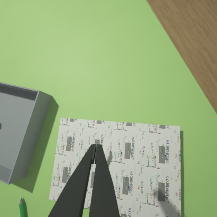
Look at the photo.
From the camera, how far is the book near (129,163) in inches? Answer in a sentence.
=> Its depth is about 8.9 inches.
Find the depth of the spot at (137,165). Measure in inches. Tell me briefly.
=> Estimated at 8.8 inches.
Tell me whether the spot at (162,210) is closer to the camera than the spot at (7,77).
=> Yes.
